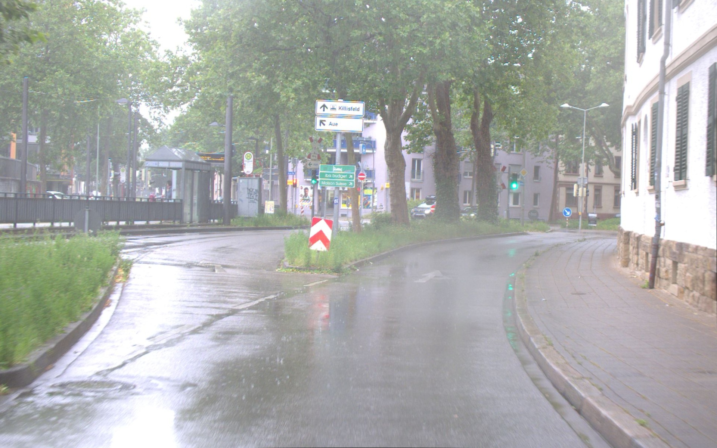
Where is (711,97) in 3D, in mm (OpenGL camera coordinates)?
(5291, 1807, -19051)

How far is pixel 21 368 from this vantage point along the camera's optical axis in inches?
403

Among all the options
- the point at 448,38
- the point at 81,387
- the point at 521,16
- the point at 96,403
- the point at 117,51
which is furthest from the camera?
the point at 117,51

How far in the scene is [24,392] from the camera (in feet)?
33.7

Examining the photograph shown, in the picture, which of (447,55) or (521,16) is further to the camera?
(521,16)

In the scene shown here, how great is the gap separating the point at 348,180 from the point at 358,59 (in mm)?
6632

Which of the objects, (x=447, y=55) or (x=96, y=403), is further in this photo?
(x=447, y=55)

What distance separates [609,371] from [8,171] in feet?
159

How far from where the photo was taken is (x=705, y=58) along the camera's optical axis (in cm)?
1936

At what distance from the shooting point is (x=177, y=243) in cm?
3692

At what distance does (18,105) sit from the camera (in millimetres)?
78834

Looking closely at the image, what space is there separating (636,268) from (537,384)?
18752 mm

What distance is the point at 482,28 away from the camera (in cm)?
4648

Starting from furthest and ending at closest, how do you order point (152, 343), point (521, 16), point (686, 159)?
point (521, 16) → point (686, 159) → point (152, 343)

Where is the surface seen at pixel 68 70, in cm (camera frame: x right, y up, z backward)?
(-1748, 904, -7784)

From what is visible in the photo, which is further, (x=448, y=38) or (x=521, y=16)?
(x=521, y=16)

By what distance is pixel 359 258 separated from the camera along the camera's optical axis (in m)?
32.1

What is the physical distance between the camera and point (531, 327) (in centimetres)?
1631

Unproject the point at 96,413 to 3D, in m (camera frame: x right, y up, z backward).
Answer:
(-1.83, -1.35, -9.00)

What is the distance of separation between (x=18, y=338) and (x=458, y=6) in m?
29.4

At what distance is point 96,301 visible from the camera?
1594cm

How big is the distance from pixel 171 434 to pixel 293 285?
871 inches

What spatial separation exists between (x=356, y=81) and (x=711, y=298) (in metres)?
18.9
